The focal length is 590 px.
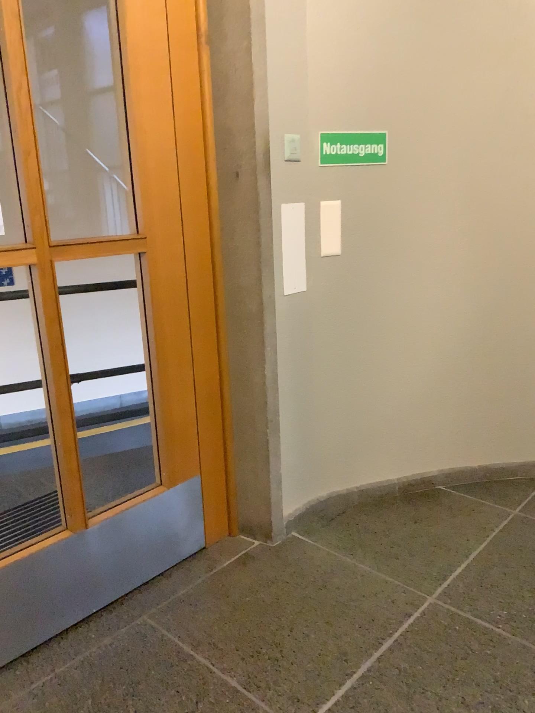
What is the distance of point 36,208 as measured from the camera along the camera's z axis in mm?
1647

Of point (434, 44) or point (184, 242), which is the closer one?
point (184, 242)

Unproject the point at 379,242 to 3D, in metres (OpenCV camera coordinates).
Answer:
(0.45, -0.43, 2.39)

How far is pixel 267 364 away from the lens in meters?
2.17

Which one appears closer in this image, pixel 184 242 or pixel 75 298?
pixel 184 242

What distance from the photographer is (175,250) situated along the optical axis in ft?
6.53

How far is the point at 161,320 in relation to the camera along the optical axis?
1.99 meters

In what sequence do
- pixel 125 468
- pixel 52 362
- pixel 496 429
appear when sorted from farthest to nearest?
pixel 125 468
pixel 496 429
pixel 52 362

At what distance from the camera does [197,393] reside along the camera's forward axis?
86.3 inches

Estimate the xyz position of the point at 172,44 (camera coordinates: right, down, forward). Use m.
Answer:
(-0.30, -0.98, 1.91)

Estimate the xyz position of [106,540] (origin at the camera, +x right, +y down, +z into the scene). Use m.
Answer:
(-0.53, 0.64, 1.97)

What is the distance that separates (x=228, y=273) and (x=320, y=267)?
1.32ft

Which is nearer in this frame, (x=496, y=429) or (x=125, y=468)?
(x=496, y=429)

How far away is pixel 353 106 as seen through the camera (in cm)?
223

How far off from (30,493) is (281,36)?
2275 millimetres

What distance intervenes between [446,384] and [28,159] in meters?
1.90

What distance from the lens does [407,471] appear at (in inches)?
107

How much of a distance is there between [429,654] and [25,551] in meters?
1.23

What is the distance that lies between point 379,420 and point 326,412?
10.8 inches

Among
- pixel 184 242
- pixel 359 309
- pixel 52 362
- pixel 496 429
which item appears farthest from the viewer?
pixel 496 429

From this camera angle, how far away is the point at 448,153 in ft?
7.85

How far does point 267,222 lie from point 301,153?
0.31 meters

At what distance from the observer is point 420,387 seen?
8.59 ft
